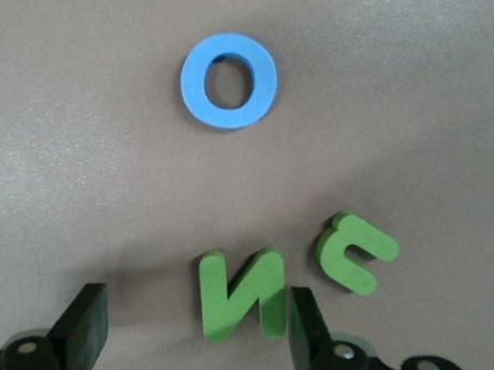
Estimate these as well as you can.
**Looking through the gripper camera, what's the vertical distance between the gripper's aim line and the green letter near (261, 282), in millimeters? Answer in a sentence.**
To bring the jaws onto the green letter near (261, 282) vertically in the wrist view, the gripper should travel 18 mm up.

**Does the end effector need a leftward or rightward shift to align with the green letter near (261, 282)? Answer in a sentence.**
To grasp the green letter near (261, 282), the jaws have to slide right.

